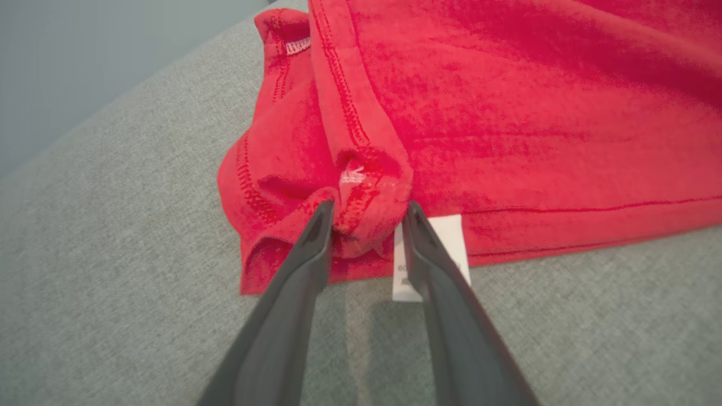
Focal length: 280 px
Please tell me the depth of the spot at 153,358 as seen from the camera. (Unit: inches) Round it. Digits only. 4
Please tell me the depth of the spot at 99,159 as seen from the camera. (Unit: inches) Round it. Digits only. 6
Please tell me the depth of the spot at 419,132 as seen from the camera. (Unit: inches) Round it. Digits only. 5
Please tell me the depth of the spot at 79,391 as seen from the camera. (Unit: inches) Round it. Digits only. 4
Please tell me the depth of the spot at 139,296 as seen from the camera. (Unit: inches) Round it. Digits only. 5
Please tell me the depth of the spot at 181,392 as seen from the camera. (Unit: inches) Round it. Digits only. 4
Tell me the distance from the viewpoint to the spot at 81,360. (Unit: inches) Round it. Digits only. 4
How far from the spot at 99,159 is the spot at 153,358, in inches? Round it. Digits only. 5
